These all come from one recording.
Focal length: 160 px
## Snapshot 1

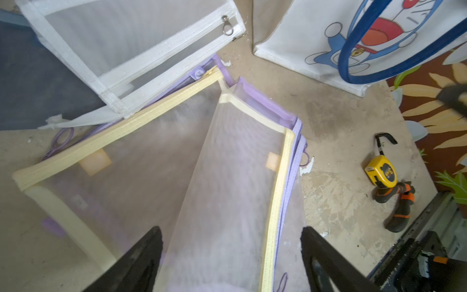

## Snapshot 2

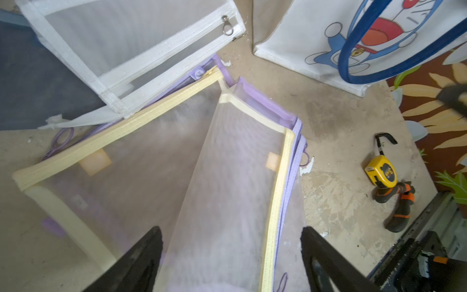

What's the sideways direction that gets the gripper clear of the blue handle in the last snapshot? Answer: left
